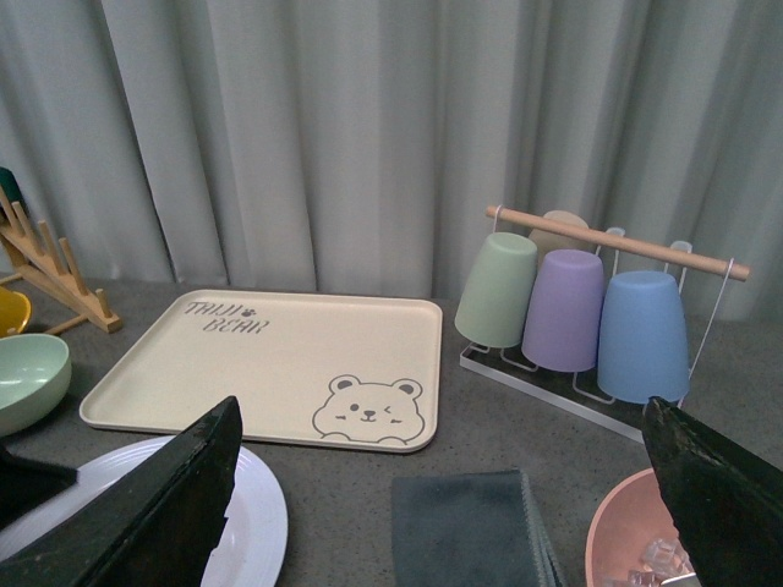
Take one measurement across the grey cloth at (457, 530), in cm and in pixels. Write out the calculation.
Physical size ≈ 11.9 cm
Opposite edges: (392, 532), (544, 528)
Size in the image = √((544 − 392)² + (532 − 528)²) = 152 px
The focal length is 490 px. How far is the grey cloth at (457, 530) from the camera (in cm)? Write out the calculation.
Depth = focal length × physical size ÷ size in the image = 490 × 11.9 ÷ 152 = 38.4 cm
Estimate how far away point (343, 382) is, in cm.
55.5
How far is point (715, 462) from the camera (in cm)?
7.9
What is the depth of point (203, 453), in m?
0.082
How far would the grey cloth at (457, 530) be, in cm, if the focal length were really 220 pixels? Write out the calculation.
Depth = focal length × physical size ÷ size in the image = 220 × 11.9 ÷ 152 = 17.2 cm
